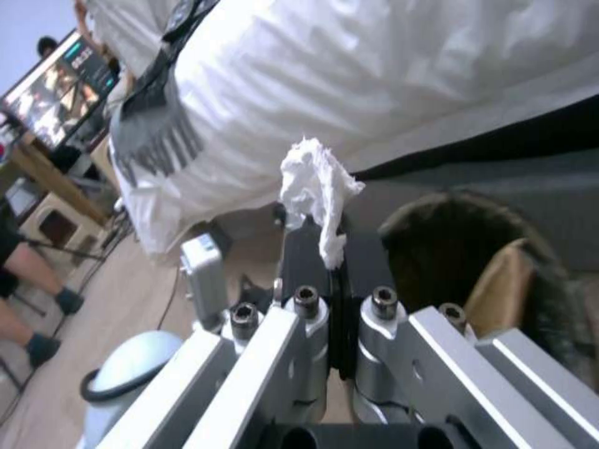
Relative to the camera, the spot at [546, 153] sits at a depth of 41.3 cm.
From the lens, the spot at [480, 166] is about 47.7 cm away.
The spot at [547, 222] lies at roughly 44.6 cm from the camera.
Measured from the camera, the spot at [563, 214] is 42.3 cm away.
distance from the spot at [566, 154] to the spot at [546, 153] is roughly 2.2 cm
